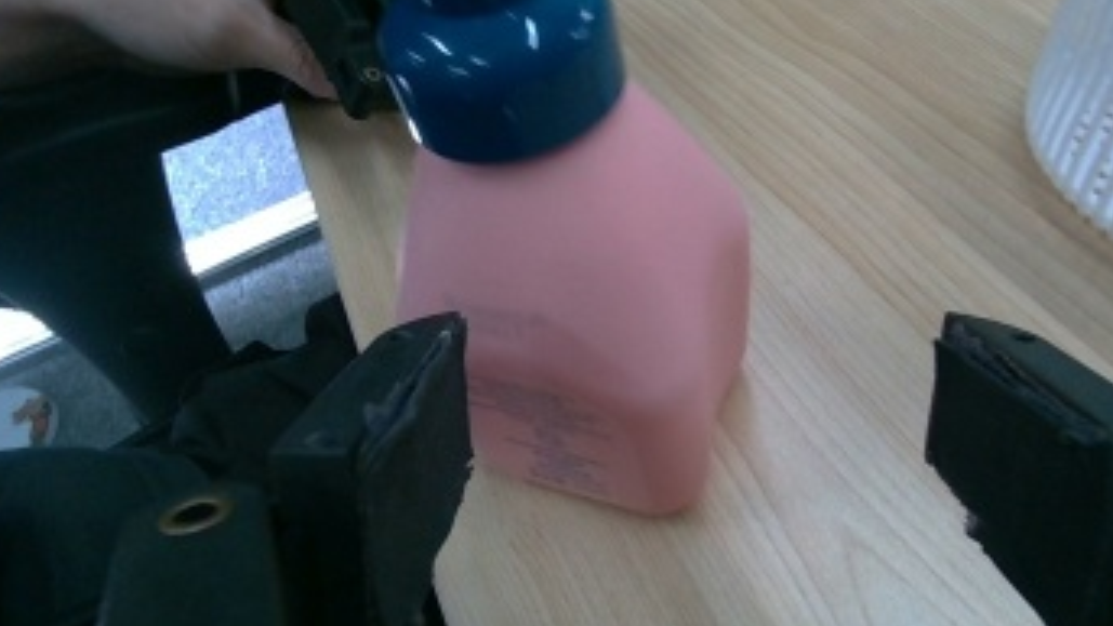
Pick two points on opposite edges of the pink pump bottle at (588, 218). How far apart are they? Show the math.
Physical span ≈ 7.3 cm
Edge pixels: (404, 232), (744, 207)
Span in pixels = sqrt((744 - 404)^2 + (232 - 207)^2) = 341 px
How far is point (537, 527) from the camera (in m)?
0.194
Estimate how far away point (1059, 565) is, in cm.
7.6
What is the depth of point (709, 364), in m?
0.152
